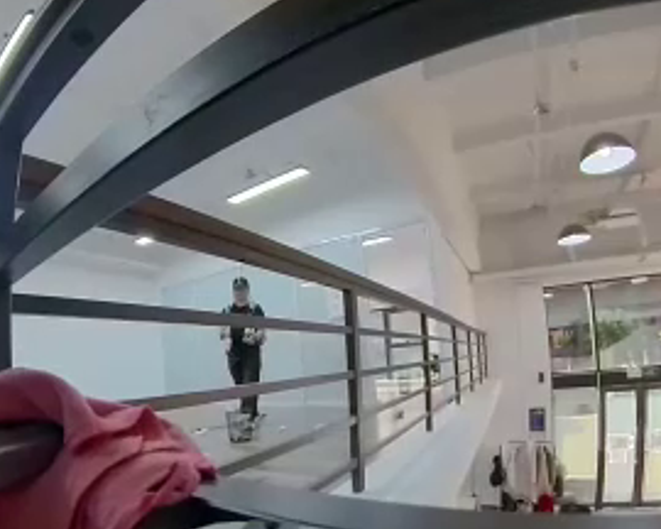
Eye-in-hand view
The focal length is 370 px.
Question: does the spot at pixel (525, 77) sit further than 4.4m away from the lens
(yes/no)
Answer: No.

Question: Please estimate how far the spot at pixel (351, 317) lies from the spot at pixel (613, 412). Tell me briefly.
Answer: Close to 6.88m.

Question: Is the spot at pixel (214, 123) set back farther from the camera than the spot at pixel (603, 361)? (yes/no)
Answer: No.

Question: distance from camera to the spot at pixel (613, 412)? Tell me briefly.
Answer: 5.58m or so.

